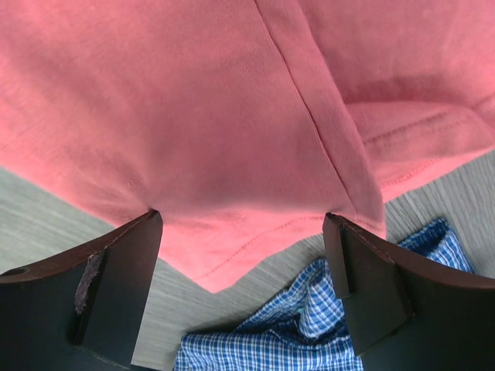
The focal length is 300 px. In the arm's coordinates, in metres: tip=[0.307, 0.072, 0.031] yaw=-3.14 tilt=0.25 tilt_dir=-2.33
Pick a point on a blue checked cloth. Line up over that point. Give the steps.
Blue checked cloth: at (309, 333)
Going straight down, the gripper lands at: (241, 217)
Gap right in the image ≈ 0.043 m
Gap up in the image ≈ -0.102 m
Image right, in the arm's axes = (cos(yaw), sin(yaw)) = (cos(-3.14), sin(-3.14)) = (-1.000, -0.002)
Image up, in the arm's axes = (-sin(yaw), cos(yaw)) = (0.002, -1.000)
Move = gap right × image right + gap up × image up = 0.043 × (-1.000, -0.002) + (-0.102) × (0.002, -1.000) = (-0.043, 0.102) m
Goal = tip + move = (0.307, 0.072) + (-0.043, 0.102) = (0.264, 0.174) m
Distance to move = √((-0.043)² + 0.102²) = 0.111 m
Lined up before moving (within 0.02 m)? 0.111 ≥ 0.02, so no
